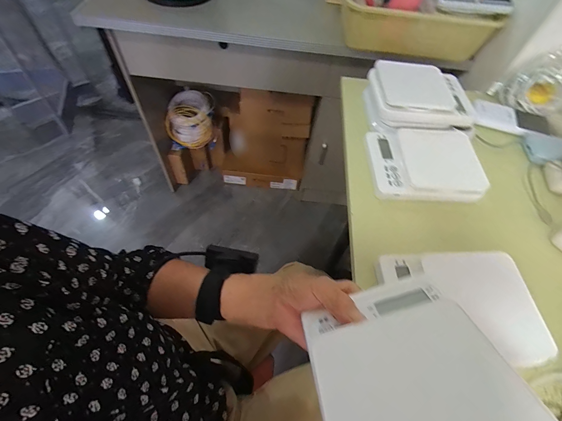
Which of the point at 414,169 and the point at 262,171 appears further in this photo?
the point at 262,171

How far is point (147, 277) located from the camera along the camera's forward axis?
35.2 centimetres

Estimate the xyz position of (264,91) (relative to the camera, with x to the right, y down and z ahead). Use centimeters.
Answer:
(-5.1, -38.2, 91.7)

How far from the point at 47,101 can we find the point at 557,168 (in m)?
2.171

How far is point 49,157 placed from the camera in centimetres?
153.9

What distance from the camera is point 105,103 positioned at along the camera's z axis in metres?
1.726

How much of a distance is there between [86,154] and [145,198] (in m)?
0.508

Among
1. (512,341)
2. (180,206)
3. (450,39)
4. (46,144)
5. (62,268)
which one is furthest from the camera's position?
(46,144)

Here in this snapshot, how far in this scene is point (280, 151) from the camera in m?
1.223

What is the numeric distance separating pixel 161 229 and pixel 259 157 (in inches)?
20.63

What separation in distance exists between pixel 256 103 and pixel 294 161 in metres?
0.335

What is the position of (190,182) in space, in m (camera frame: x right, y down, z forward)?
(-0.429, -0.131, 1.351)

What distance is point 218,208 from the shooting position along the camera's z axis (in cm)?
127.5

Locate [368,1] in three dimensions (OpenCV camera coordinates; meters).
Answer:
(0.213, -0.510, 0.696)

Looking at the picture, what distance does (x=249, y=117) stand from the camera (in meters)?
1.080

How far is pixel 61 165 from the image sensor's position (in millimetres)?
1422

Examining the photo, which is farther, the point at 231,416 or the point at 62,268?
the point at 231,416

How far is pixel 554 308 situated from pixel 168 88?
47.67 inches

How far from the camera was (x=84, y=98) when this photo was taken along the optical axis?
1.577 m

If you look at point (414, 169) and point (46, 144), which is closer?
point (414, 169)

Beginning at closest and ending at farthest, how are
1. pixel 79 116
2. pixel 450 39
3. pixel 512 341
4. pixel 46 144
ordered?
pixel 512 341
pixel 450 39
pixel 46 144
pixel 79 116

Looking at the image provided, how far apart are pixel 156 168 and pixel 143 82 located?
0.523m

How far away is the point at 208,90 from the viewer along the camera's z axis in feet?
3.886
